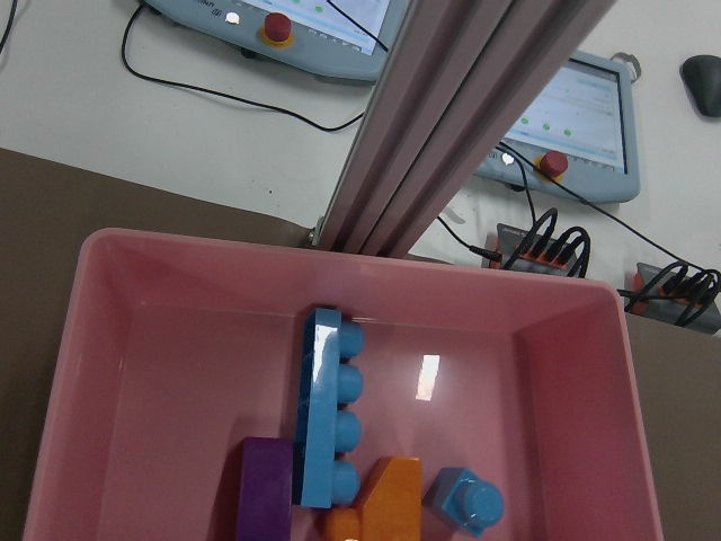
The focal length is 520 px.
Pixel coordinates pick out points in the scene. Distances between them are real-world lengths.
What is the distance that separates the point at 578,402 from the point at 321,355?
7.34 inches

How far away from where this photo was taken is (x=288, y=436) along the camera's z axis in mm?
360

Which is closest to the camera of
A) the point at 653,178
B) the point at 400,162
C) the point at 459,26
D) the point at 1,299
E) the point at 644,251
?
the point at 459,26

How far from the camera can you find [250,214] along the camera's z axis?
0.411 meters

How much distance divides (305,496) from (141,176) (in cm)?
35.5

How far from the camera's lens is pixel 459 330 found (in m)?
0.416

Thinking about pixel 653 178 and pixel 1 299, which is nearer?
pixel 1 299

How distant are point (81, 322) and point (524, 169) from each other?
481mm

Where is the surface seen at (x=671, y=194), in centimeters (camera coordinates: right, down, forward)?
(39.7, -10.1, 66.8)

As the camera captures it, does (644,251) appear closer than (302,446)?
No

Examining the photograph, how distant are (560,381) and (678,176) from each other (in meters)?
0.440

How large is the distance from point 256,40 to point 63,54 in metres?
0.199

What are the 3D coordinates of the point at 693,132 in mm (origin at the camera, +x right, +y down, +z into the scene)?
(457, -194, 717)

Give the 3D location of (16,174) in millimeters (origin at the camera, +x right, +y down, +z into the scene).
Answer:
(-252, -73, 382)

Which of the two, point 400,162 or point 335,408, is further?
point 335,408

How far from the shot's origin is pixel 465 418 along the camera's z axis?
393 millimetres

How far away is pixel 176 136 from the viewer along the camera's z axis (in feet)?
1.775

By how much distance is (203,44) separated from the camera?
1.928ft

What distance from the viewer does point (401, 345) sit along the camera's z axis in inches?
15.82

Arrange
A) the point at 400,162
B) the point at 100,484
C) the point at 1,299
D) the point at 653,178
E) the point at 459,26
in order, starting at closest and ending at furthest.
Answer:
the point at 459,26 → the point at 400,162 → the point at 100,484 → the point at 1,299 → the point at 653,178

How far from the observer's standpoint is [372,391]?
38.4 centimetres

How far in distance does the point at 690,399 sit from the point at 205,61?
58.3 cm

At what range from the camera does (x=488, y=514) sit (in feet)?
1.137
